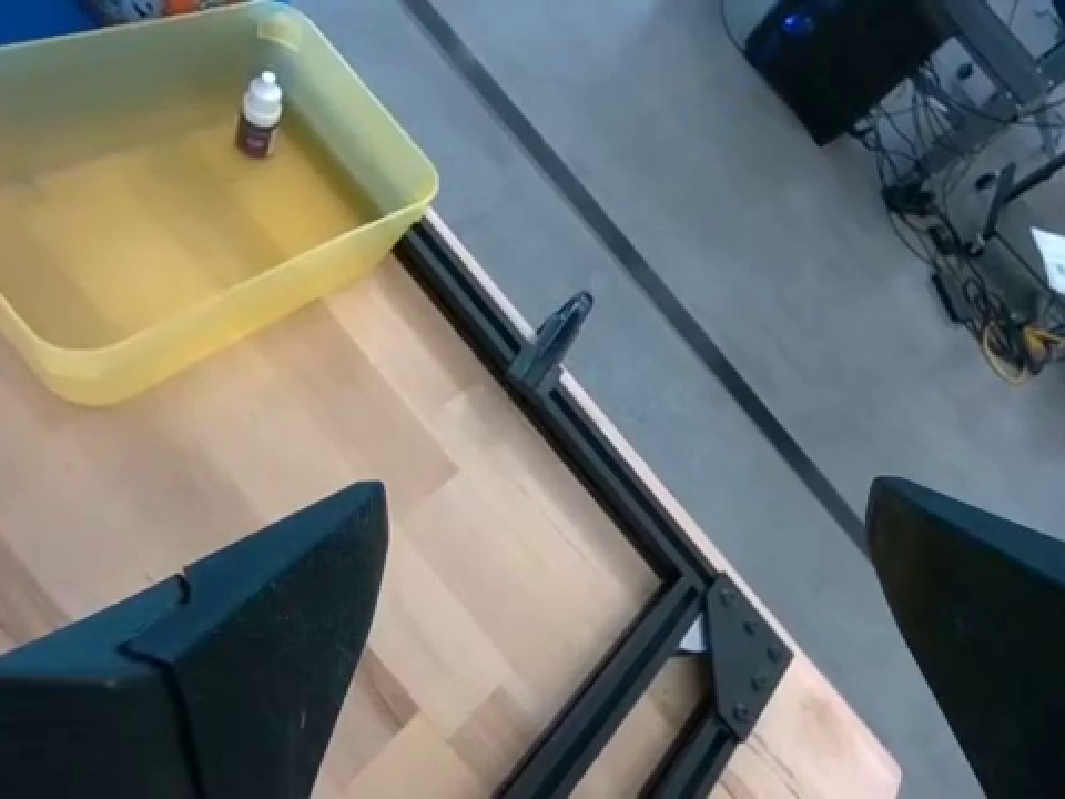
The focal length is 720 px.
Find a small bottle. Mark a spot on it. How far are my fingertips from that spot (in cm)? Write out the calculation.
Where the fingertips would meet: pixel (645, 517), depth ≈ 10.9 cm
Small bottle: pixel (262, 107), depth ≈ 34.8 cm
Ahead = object depth - fingertip depth = 34.8 - 10.9 = 23.9 cm
Right of the fingertips ≈ -16.2 cm
Down from the fingertips ≈ -15.8 cm
Total distance = √(ahead² + right² + down²) = √(23.9² + (-16.2)² + (-15.8)²) = 32.9 cm
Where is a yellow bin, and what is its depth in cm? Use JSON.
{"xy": [134, 243], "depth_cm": 32.6}
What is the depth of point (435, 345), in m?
0.382
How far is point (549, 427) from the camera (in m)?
0.387
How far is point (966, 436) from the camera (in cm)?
209.8
